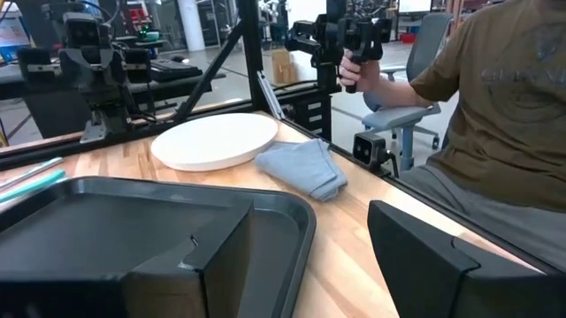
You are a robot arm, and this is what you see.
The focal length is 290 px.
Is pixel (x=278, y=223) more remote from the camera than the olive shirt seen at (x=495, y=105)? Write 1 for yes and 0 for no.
0
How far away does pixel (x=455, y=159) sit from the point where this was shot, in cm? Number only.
76.8
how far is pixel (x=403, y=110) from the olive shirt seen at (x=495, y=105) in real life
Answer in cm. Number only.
34.0
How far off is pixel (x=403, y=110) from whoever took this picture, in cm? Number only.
97.5
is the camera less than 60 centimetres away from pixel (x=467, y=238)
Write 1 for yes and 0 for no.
1
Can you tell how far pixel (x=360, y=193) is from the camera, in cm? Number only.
40.8
